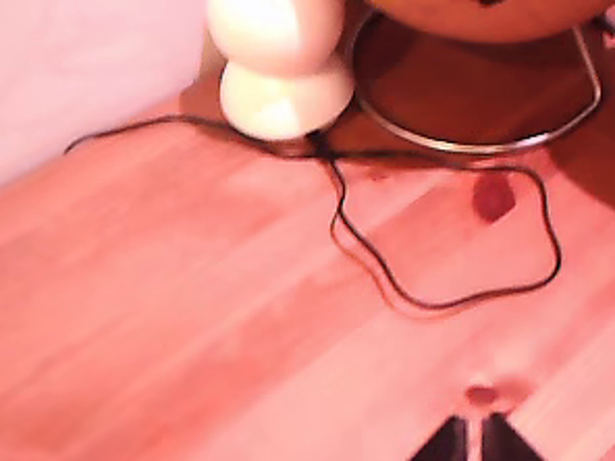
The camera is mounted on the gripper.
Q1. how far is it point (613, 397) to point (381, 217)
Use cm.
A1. 17.6

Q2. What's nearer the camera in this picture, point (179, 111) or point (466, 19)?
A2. point (466, 19)

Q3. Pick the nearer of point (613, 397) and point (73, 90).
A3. point (613, 397)

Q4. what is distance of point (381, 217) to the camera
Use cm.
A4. 56.1

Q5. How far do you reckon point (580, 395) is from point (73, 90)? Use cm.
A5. 35.8

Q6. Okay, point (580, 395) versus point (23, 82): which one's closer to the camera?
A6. point (580, 395)

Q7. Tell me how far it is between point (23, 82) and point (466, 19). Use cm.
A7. 26.2

